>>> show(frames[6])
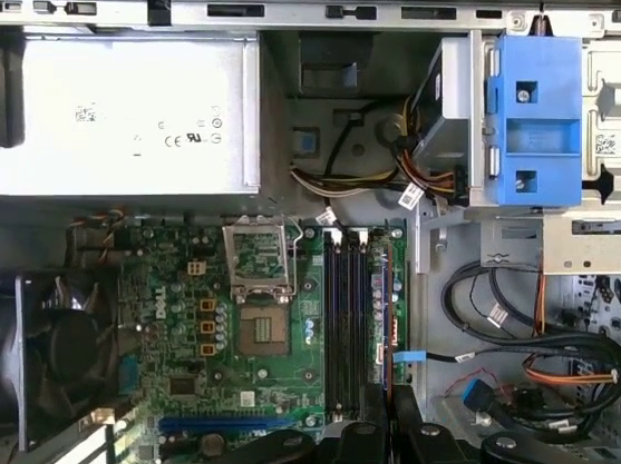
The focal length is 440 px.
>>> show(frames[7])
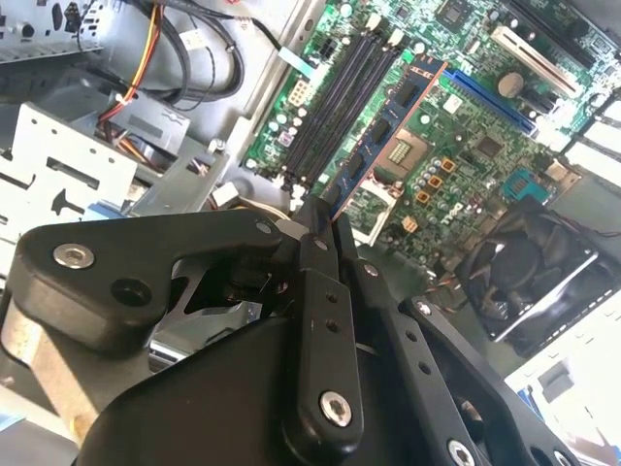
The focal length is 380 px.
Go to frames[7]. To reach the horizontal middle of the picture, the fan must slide left.
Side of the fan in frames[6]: left.
